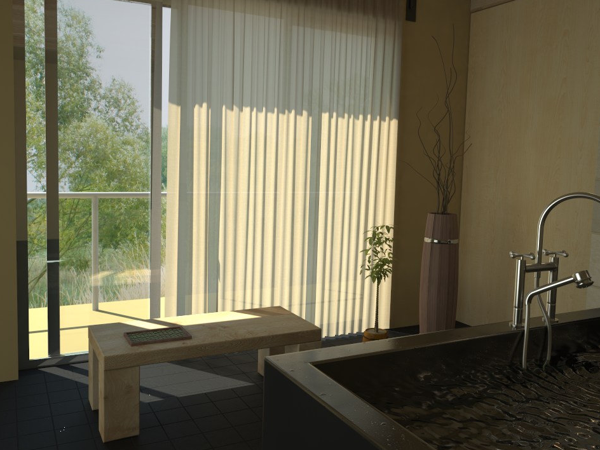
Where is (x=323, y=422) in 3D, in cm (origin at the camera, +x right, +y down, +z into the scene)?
(5, 44, 127)

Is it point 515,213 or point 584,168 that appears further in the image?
point 515,213

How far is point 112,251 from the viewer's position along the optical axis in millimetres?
3557

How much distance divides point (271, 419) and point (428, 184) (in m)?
3.27

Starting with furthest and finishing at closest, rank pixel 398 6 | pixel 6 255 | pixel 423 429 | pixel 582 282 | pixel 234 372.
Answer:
1. pixel 398 6
2. pixel 234 372
3. pixel 6 255
4. pixel 582 282
5. pixel 423 429

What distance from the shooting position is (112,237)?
3.55 metres

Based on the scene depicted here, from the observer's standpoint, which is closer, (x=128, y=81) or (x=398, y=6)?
(x=128, y=81)

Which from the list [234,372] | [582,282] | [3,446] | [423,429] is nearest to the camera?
[423,429]

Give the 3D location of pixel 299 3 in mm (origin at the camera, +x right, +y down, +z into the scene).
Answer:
(-2, -1484, 3739)

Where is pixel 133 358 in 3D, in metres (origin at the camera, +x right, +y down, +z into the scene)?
(-0.76, 0.60, 2.57)

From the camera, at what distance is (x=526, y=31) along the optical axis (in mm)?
4013

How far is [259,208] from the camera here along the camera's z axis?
3.76 m

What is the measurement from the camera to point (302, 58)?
379cm

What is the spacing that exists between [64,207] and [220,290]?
1.10 m

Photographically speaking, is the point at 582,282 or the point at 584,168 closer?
the point at 582,282

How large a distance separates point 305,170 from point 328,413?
277 cm

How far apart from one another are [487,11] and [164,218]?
2.91m

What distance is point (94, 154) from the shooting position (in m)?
3.44

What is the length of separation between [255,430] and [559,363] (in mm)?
1438

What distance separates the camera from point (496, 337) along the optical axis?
6.00 ft

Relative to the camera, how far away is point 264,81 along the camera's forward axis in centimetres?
370

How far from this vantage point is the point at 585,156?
12.0 ft

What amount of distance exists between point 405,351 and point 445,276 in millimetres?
2035
